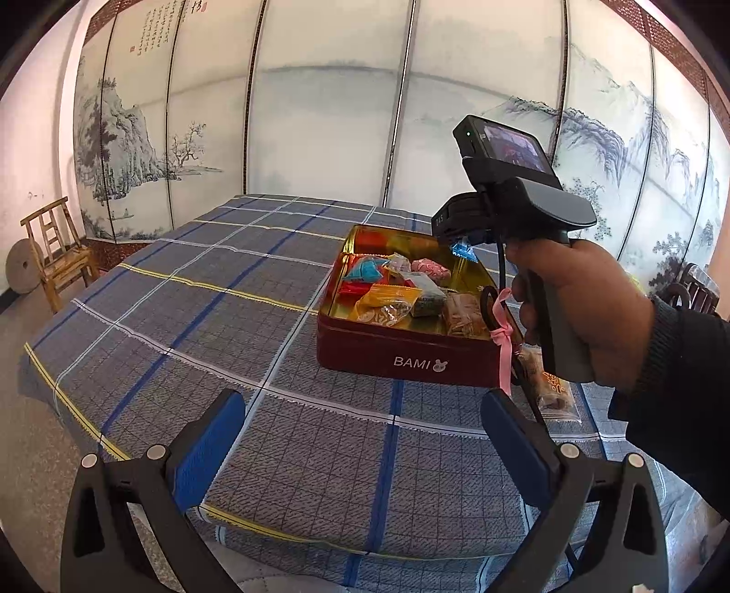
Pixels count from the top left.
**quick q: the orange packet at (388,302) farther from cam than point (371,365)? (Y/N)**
Y

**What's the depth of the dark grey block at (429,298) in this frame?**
approx. 0.297 m

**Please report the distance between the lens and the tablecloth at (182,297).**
approx. 0.284 m

